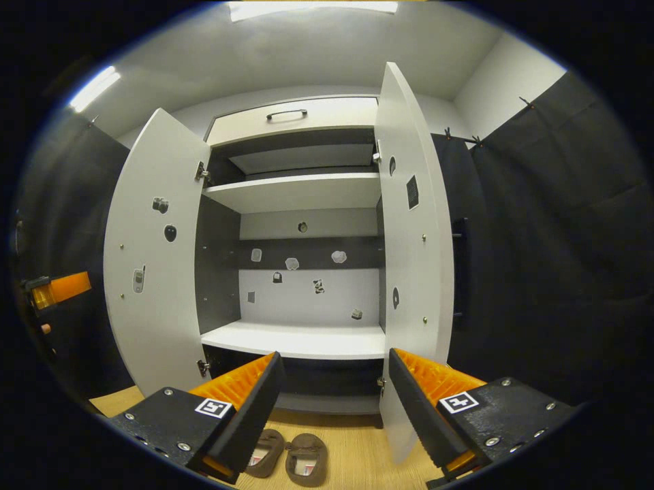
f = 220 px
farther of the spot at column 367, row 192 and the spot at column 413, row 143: the spot at column 367, row 192
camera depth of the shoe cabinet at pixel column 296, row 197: 694 mm
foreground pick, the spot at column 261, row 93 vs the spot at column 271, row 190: the spot at column 271, row 190
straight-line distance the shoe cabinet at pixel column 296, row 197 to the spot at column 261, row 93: 2211 mm
